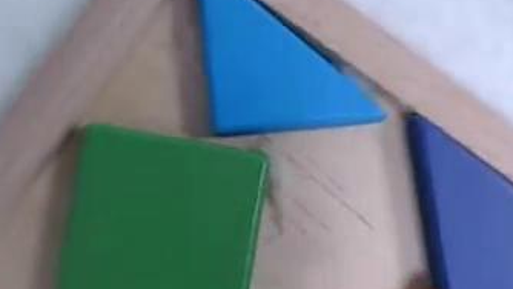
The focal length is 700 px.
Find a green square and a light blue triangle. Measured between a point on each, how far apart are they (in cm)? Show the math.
Green square: at (158, 249), depth ~ 13.7 cm
Light blue triangle: at (271, 85), depth ~ 14.0 cm
Difference across the image ~ 4.0 cm
Depth difference = 14.0 - 13.7 = 0.3 cm
Distance = sqrt(difference across the image**2 + depth difference**2) = sqrt(4.0**2 + 0.3**2) = 4.0 cm
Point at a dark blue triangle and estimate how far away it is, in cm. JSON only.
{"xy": [510, 265], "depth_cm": 14.4}
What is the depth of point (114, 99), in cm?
14.3
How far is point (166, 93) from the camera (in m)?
0.144
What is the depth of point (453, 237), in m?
0.143
